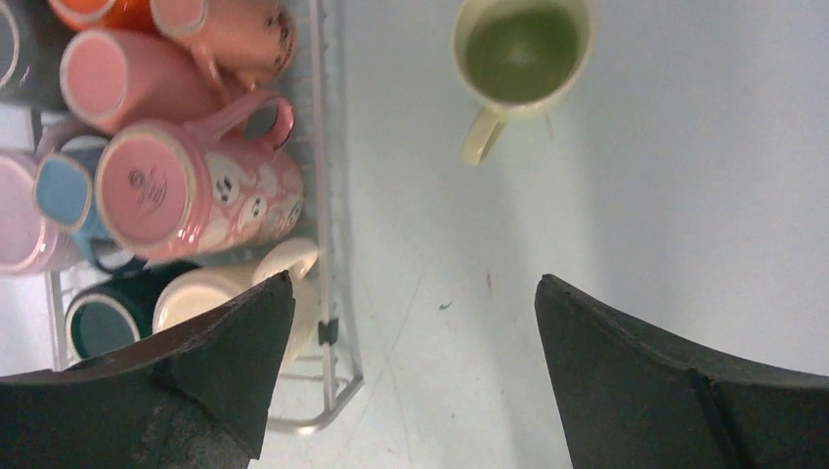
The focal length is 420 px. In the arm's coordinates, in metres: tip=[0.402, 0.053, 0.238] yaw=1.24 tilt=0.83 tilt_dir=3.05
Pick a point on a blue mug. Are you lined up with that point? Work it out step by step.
Blue mug: at (65, 183)
Going straight down, the gripper lands at: (482, 231)
Gap right in the image ~ -0.267 m
Gap up in the image ~ 0.041 m
Image right, in the arm's axes = (cos(yaw), sin(yaw)) = (cos(1.24), sin(1.24)) = (0.325, 0.946)
Image up, in the arm's axes = (-sin(yaw), cos(yaw)) = (-0.946, 0.325)
Move = gap right * image right + gap up * image up = -0.267 * (0.325, 0.946) + 0.041 * (-0.946, 0.325) = (-0.126, -0.239) m
New position = tip + move = (0.402, 0.053) + (-0.126, -0.239) = (0.276, -0.186) m
Length of the move = sqrt((-0.126)**2 + (-0.239)**2) = 0.270 m
Lined up (within 0.02 m)? 0.270 >= 0.02, so no
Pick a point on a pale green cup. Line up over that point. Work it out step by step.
Pale green cup: at (522, 39)
Going straight down, the gripper lands at: (482, 231)
Gap right in the image ~ 0.032 m
Gap up in the image ~ 0.156 m
Image right, in the arm's axes = (cos(yaw), sin(yaw)) = (cos(1.24), sin(1.24)) = (0.325, 0.946)
Image up, in the arm's axes = (-sin(yaw), cos(yaw)) = (-0.946, 0.325)
Move = gap right * image right + gap up * image up = 0.032 * (0.325, 0.946) + 0.156 * (-0.946, 0.325) = (-0.137, 0.081) m
New position = tip + move = (0.402, 0.053) + (-0.137, 0.081) = (0.265, 0.134) m
Length of the move = sqrt((-0.137)**2 + 0.081**2) = 0.159 m
Lined up before moving (within 0.02 m)? 0.159 >= 0.02, so no
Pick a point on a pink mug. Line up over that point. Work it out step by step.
Pink mug: at (199, 188)
Going straight down, the gripper lands at: (482, 231)
Gap right in the image ~ -0.147 m
Gap up in the image ~ 0.036 m
Image right, in the arm's axes = (cos(yaw), sin(yaw)) = (cos(1.24), sin(1.24)) = (0.325, 0.946)
Image up, in the arm's axes = (-sin(yaw), cos(yaw)) = (-0.946, 0.325)
Move = gap right * image right + gap up * image up = -0.147 * (0.325, 0.946) + 0.036 * (-0.946, 0.325) = (-0.082, -0.127) m
New position = tip + move = (0.402, 0.053) + (-0.082, -0.127) = (0.320, -0.074) m
Length of the move = sqrt((-0.082)**2 + (-0.127)**2) = 0.151 m
Lined up before moving (within 0.02 m)? 0.151 >= 0.02, so no
